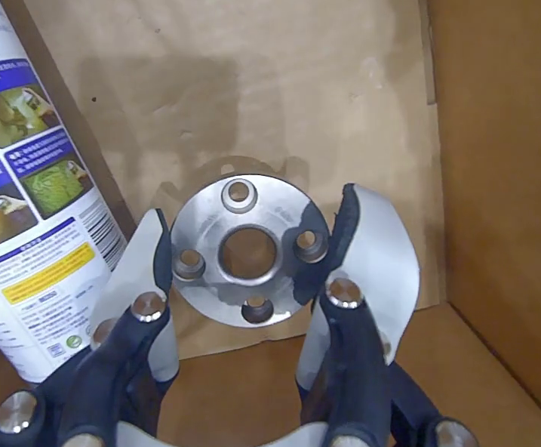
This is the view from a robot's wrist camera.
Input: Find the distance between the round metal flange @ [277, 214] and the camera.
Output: 12.5 cm
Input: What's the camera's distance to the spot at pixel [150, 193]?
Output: 16.6 cm
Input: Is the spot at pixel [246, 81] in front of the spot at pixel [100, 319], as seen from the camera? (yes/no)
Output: No
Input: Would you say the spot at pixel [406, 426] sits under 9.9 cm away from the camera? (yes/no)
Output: Yes
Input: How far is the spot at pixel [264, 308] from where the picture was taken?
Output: 13.3 cm
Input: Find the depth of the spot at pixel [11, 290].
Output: 10.8 cm
